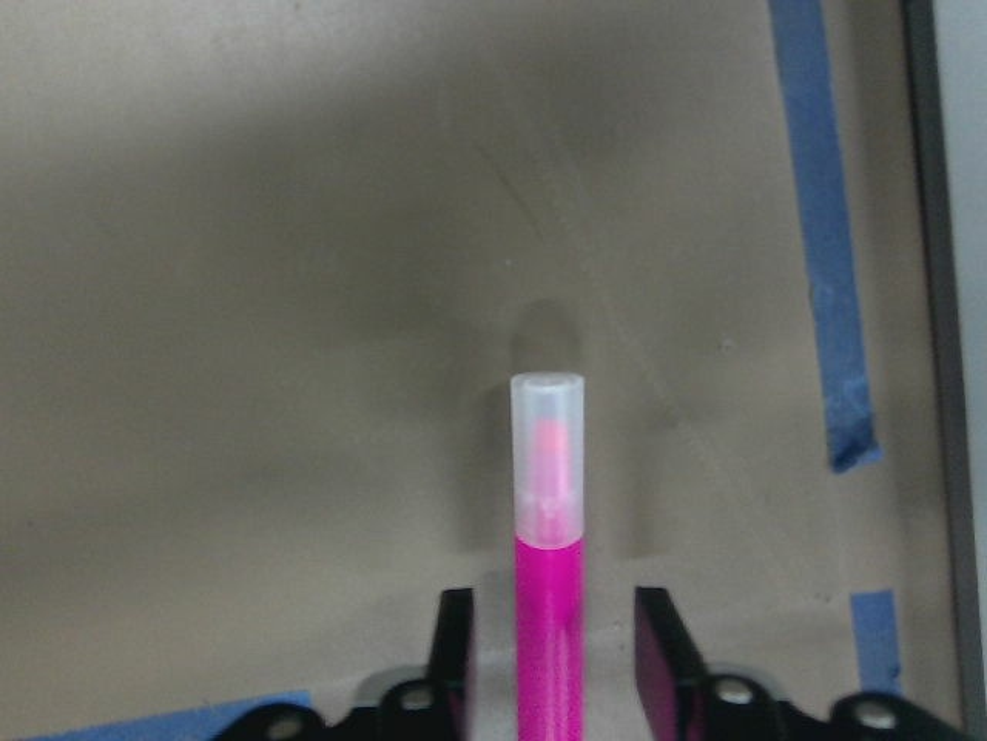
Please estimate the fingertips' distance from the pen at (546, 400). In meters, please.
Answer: 0.052 m
